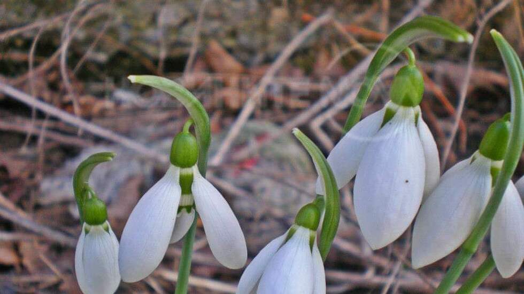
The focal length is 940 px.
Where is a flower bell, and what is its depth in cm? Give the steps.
Location: (389, 161)
Edge pixels: (373, 248), (410, 64)
Span in pixels = √((410 - 373)² + (248 - 64)²) = 188 px
Actual span ≈ 3.1 cm
Depth = focal length × actual span / span in pixels = 940 × 3.1 / 188 = 15.5 cm
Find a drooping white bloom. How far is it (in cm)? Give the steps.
Location: (176, 223)
Edge pixels: (121, 240), (232, 211)
Span in pixels = √((232 - 121)² + (240 - 211)²) = 115 px
Actual span ≈ 2.0 cm
Depth = focal length × actual span / span in pixels = 940 × 2.0 / 115 = 16.3 cm
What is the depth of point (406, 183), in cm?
15.2
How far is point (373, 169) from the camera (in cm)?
15.4
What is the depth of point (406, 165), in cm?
15.3
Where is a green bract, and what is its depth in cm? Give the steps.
Location: (396, 48)
Edge pixels: (344, 126), (441, 18)
Span in pixels = √((441 - 344)² + (126 - 18)²) = 145 px
Actual span ≈ 2.4 cm
Depth = focal length × actual span / span in pixels = 940 × 2.4 / 145 = 15.6 cm
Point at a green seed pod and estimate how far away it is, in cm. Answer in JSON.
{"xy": [496, 140], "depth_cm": 15.7}
